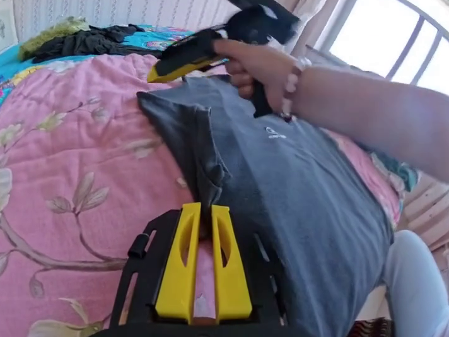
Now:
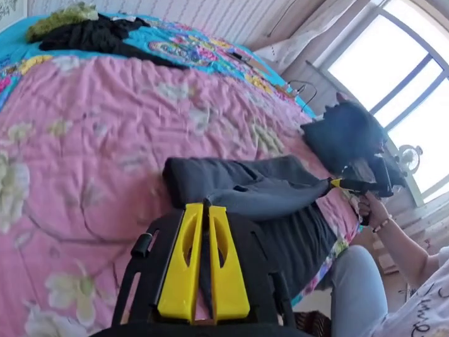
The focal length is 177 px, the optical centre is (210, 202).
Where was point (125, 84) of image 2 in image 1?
[128, 73]
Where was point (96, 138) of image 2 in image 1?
[96, 126]
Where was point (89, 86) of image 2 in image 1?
[86, 78]
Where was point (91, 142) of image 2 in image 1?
[89, 131]
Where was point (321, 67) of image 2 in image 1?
[322, 49]
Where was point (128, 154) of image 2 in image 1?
[138, 137]
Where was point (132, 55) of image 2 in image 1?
[130, 52]
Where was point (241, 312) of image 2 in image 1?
on the gripper
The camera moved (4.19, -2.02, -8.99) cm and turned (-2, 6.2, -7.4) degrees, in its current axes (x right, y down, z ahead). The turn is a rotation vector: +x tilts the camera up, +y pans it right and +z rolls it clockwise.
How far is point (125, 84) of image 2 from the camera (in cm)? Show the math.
In image 1: (128, 73)
Lens distortion: too large to triangulate
Depth by eye ≈ 37.8 cm
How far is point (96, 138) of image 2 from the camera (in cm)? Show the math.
In image 1: (96, 126)
Lens distortion: too large to triangulate
Depth by eye ≈ 28.0 cm
